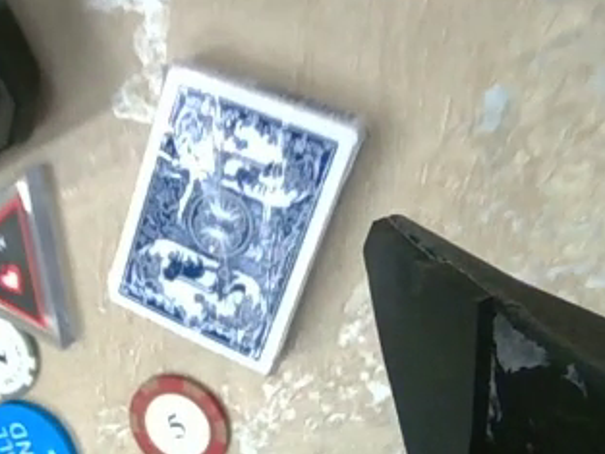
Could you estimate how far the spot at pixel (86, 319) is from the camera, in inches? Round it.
I'd say 13 inches.

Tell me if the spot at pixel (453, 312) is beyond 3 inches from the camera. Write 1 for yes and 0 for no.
1

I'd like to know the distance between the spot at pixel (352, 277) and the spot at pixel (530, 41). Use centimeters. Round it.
approx 9 centimeters

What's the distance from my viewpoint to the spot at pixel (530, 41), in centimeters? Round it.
It's 26 centimeters away.

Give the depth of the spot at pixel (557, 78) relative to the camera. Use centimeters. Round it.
It's 26 centimeters away.

